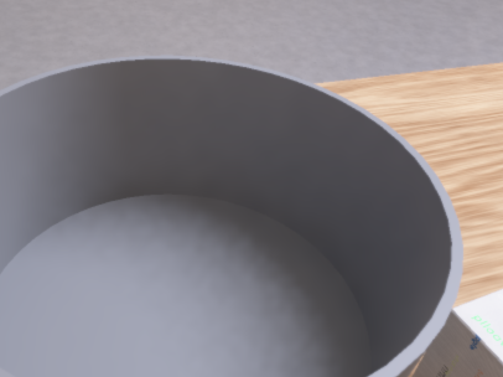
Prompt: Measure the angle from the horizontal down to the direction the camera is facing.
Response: 38°

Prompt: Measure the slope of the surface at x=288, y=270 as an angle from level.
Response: 0°

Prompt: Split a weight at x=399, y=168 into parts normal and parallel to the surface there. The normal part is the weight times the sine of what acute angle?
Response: 3°

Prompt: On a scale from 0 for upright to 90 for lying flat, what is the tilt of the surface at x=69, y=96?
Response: 3°

